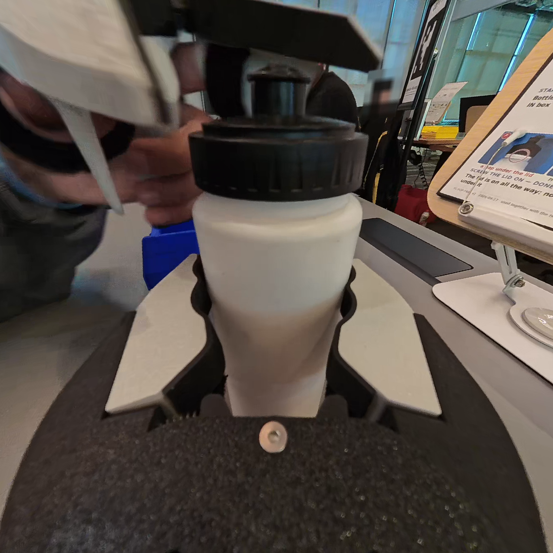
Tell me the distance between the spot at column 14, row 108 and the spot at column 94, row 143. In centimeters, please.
7.7 cm.
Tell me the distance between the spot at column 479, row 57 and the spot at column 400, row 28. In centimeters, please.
185.4 cm.
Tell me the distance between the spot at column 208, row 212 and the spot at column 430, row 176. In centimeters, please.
432.8 cm.
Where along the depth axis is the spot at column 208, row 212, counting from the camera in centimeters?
8.0 cm.
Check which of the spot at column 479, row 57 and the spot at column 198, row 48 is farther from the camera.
The spot at column 479, row 57.
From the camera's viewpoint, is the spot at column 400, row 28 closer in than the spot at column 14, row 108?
Nope.
